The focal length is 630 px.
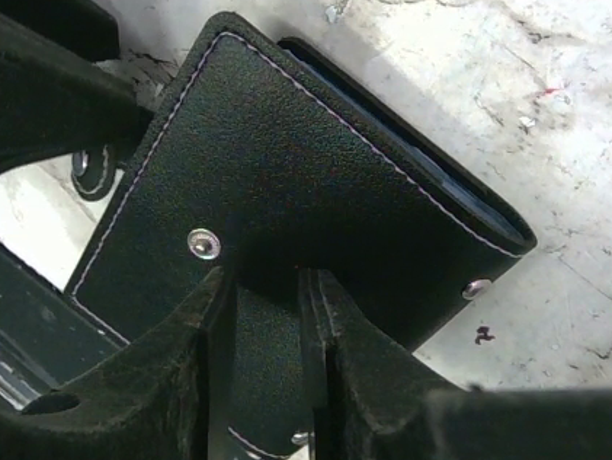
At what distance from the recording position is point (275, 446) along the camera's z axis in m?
0.183

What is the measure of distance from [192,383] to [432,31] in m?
0.085

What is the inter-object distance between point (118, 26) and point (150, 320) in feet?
0.253

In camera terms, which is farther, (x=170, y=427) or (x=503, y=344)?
(x=503, y=344)

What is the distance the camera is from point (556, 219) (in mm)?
135

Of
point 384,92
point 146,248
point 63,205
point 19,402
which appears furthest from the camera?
point 19,402

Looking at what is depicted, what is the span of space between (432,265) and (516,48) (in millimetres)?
47

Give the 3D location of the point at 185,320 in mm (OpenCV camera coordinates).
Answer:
(-20, 15, 106)

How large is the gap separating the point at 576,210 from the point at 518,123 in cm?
2.2

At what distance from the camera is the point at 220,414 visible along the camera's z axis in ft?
0.386

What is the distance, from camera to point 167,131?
141 mm

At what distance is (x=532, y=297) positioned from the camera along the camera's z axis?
5.70 inches

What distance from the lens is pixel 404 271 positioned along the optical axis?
5.48 inches

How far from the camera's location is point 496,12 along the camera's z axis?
0.121m

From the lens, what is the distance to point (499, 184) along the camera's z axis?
0.448 feet

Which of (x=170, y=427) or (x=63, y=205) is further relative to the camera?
(x=63, y=205)

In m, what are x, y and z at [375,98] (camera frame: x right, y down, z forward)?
(0.015, -0.029, 0.140)

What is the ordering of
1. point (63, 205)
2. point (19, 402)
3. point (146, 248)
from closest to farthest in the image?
point (146, 248)
point (63, 205)
point (19, 402)

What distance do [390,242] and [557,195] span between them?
0.036 meters

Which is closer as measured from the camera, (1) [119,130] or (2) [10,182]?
(1) [119,130]

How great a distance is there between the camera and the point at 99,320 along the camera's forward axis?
0.177 metres

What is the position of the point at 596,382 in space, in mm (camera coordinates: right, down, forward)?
(67, 35, 147)
